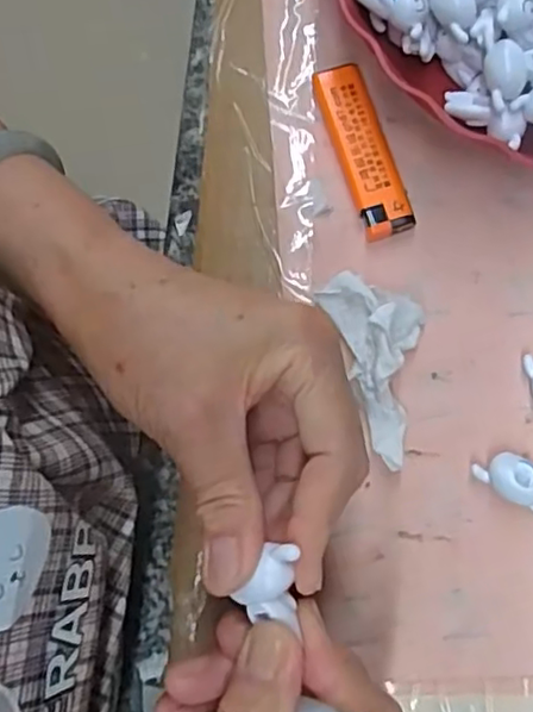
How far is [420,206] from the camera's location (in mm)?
307

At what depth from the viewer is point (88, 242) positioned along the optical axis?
247 millimetres

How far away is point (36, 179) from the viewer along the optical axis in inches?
10.37

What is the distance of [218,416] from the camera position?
22.7cm

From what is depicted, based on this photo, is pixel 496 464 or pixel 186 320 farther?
pixel 496 464

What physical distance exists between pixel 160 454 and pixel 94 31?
105.3 cm

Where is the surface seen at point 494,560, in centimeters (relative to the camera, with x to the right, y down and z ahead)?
(9.5, 8.2, 28.9)

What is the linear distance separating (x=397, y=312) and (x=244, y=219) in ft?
0.270

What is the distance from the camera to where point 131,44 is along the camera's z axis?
116.0 cm

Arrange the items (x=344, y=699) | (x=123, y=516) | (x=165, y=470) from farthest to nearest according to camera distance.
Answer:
(x=165, y=470)
(x=123, y=516)
(x=344, y=699)

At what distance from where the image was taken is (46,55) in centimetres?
118.5

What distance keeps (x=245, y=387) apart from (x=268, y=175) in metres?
0.125

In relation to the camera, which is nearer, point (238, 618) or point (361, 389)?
point (238, 618)

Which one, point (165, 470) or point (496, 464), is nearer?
point (496, 464)

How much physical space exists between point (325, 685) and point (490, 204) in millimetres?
203

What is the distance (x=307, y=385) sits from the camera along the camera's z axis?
0.745 feet

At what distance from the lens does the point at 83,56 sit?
117.1cm

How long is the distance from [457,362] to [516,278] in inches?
1.87

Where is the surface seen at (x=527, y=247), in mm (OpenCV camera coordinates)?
(119, -50, 300)

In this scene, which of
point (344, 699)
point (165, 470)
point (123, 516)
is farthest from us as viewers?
point (165, 470)

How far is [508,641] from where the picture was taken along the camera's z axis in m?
0.287

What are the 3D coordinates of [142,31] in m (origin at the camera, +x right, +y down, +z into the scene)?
(-0.204, -0.547, 1.149)

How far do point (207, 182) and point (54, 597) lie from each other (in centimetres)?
18.1
